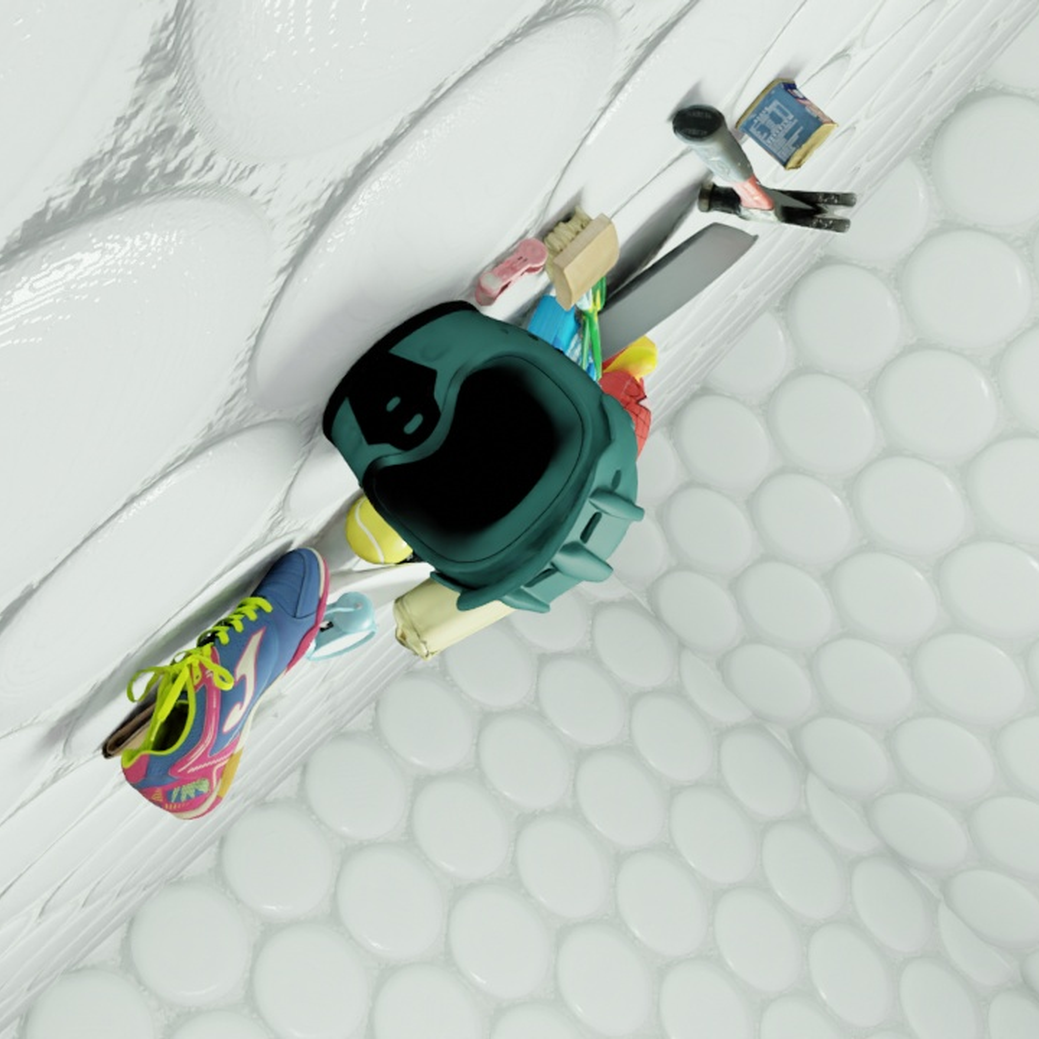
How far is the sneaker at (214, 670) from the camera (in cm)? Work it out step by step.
Edge pixels: (306, 548), (153, 805)
True size across the view ~ 23.2 cm
Apparent size = sqrt((306 - 153)**2 + (805 - 548)**2) = 299 px
Focal length ~ 1320 px
Depth = focal length * true size / apparent size = 1320 * 23.2 / 299 = 102.4 cm
